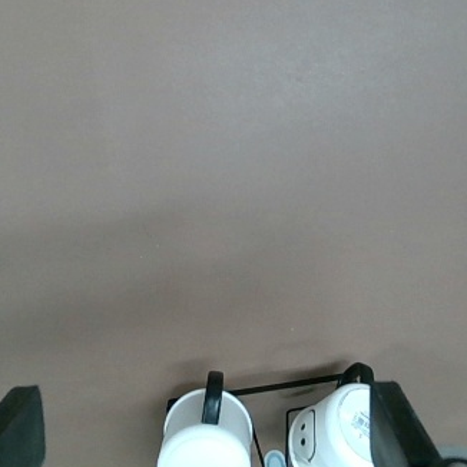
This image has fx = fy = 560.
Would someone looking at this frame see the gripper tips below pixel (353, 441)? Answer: no
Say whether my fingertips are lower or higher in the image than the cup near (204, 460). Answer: higher
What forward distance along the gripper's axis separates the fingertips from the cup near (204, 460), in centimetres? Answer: 31.2 centimetres
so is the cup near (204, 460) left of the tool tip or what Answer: yes
